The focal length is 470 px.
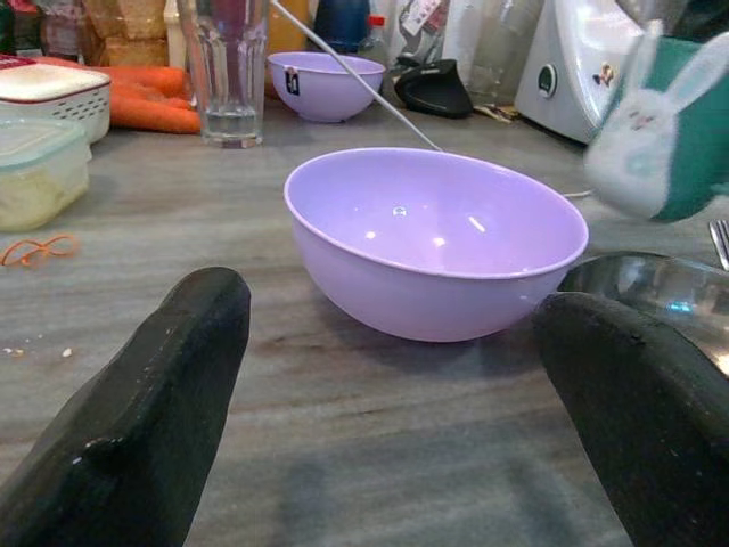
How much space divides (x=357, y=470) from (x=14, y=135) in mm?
293

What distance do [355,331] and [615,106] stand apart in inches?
7.42

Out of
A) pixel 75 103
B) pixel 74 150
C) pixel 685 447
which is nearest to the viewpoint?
pixel 685 447

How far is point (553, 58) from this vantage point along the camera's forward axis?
556 mm

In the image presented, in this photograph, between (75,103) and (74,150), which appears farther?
(75,103)

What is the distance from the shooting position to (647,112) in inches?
9.24

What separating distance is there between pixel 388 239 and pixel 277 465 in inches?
5.67

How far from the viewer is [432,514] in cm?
15.3

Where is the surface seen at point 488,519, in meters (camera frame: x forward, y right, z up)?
(0.153, 0.039, -0.082)

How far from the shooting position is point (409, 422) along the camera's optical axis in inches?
7.26

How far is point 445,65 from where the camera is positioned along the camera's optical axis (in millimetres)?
617

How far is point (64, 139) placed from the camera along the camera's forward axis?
28.7cm

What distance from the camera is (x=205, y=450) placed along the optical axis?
0.077 metres

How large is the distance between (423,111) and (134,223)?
45.8 centimetres

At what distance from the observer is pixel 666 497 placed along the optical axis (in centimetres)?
6.6

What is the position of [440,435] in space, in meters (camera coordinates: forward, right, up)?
(0.180, 0.027, -0.064)

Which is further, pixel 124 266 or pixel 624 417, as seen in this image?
pixel 124 266

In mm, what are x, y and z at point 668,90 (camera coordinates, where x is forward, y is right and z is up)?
(226, 146, 89)

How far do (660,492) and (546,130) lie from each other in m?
0.647

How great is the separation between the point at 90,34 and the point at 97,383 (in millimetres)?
637

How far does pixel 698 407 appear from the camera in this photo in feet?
0.200

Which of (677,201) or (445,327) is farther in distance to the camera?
(677,201)

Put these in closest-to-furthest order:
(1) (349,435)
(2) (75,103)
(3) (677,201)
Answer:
(1) (349,435)
(3) (677,201)
(2) (75,103)
